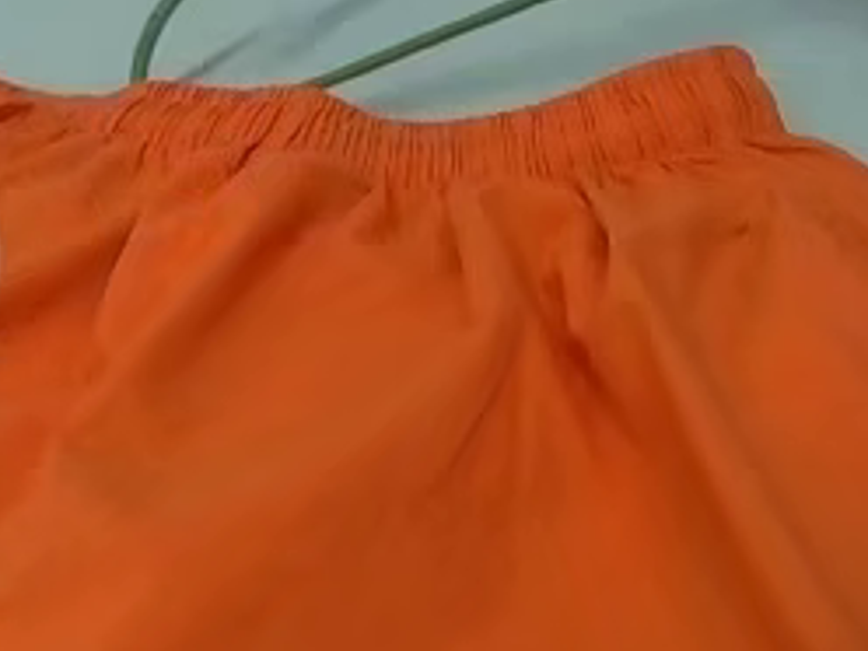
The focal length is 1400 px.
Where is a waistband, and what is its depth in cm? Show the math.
Position in the image: (691, 103)
Opposite edges: (137, 142), (776, 105)
Apparent size = √((776 − 137)² + (142 − 105)²) = 640 px
Actual size ≈ 16.0 cm
Depth = focal length × actual size ÷ apparent size = 1400 × 16.0 ÷ 640 = 35.0 cm
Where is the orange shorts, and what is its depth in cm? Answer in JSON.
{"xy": [467, 554], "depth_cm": 25.9}
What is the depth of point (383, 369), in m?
0.295
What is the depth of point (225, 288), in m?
0.315
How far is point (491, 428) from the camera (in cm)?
27.7
